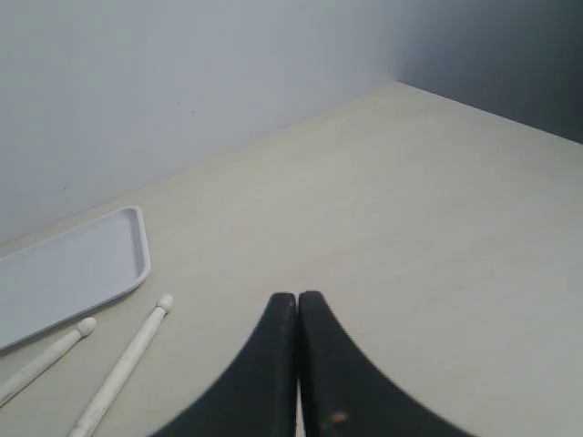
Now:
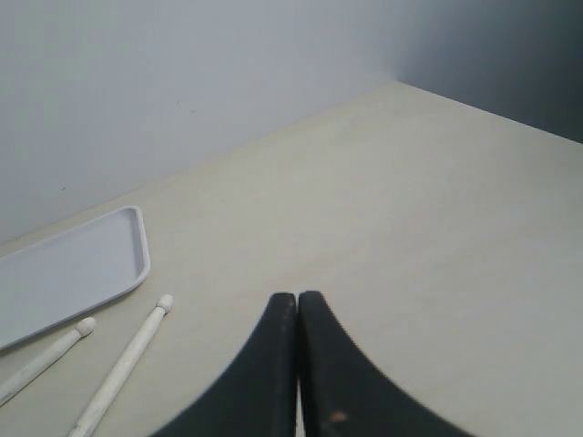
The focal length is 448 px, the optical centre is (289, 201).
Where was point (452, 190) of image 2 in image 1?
[451, 191]
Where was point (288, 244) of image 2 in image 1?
[288, 244]
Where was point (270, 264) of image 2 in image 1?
[270, 264]
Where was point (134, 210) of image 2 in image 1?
[134, 211]
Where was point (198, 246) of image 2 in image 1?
[198, 246]
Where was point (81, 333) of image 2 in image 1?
[81, 333]
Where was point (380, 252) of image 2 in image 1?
[380, 252]
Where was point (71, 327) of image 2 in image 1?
[71, 327]
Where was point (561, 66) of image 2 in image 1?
[560, 67]
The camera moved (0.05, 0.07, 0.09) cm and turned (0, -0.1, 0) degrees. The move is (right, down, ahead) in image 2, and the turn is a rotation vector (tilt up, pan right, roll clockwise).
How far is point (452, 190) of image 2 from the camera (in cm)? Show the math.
Same point in image 1: (451, 191)
Lens distortion: small
Corrected for the turn = (451, 191) rotated by (0, 0.1, 0) degrees = (452, 191)
Disparity in y = 191 - 190 = 1 px, too small to triangulate
Depth by eye: about 45.7 cm
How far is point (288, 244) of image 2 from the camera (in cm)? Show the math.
Same point in image 1: (288, 244)
Lens distortion: small
Corrected for the turn = (288, 244) rotated by (0, 0.1, 0) degrees = (289, 244)
Disparity in x = 289 - 288 = 1 px, too small to triangulate
Depth by eye: about 46.1 cm
